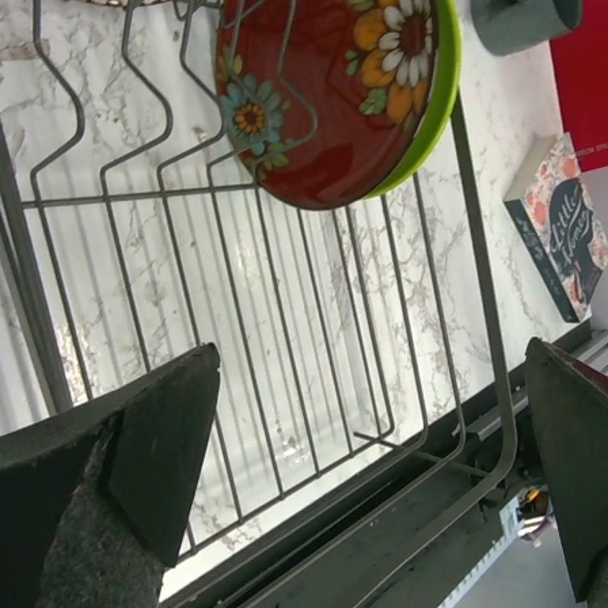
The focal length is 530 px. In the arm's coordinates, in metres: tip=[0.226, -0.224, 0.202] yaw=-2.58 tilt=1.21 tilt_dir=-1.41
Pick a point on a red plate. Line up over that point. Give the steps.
Red plate: pixel (339, 83)
Spot straight below the gripper: (114, 365)
Offset right in the image ≈ 0.071 m
Offset up in the image ≈ 0.152 m
Image right, in the arm's axes = (cos(yaw), sin(yaw)) = (cos(-2.58), sin(-2.58)) = (-0.846, -0.533)
Image up, in the arm's axes = (-sin(yaw), cos(yaw)) = (0.533, -0.846)
Move = offset right × image right + offset up × image up = 0.071 × (-0.846, -0.533) + 0.152 × (0.533, -0.846) = (0.021, -0.166) m
Goal = tip + move = (0.226, -0.224) + (0.021, -0.166) = (0.247, -0.390) m
Length of the move = √(0.021² + (-0.166)²) = 0.167 m
Lined up to begin with (within 0.02 m)? 0.167 ≥ 0.02, so no
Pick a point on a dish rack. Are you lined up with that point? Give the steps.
Dish rack: pixel (144, 250)
Spot straight below the gripper: (114, 365)
Offset right in the image ≈ 0.011 m
Offset up in the image ≈ 0.064 m
Image right, in the arm's axes = (cos(yaw), sin(yaw)) = (cos(-2.58), sin(-2.58)) = (-0.846, -0.533)
Image up, in the arm's axes = (-sin(yaw), cos(yaw)) = (0.533, -0.846)
Move = offset right × image right + offset up × image up = 0.011 × (-0.846, -0.533) + 0.064 × (0.533, -0.846) = (0.025, -0.060) m
Goal = tip + move = (0.226, -0.224) + (0.025, -0.060) = (0.251, -0.284) m
Length of the move = √(0.025² + (-0.060)²) = 0.065 m
Lined up (within 0.02 m)? 0.065 ≥ 0.02, so no
